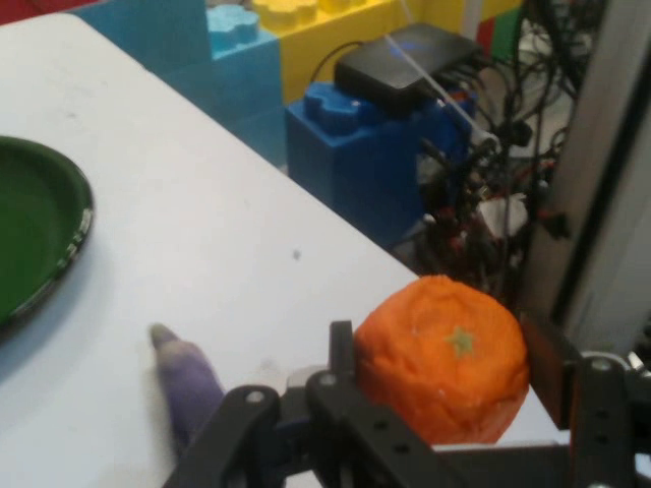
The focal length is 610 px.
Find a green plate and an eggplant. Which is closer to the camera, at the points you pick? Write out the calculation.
Green plate: pixel (40, 234), depth ~ 39.4 cm
Eggplant: pixel (186, 381), depth ~ 27.7 cm
Depths: 27.7 < 39.4
Answer: eggplant
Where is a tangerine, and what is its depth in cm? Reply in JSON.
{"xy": [445, 356], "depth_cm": 15.9}
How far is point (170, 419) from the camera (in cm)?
26.9
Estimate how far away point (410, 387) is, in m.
0.154
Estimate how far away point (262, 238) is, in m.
0.403
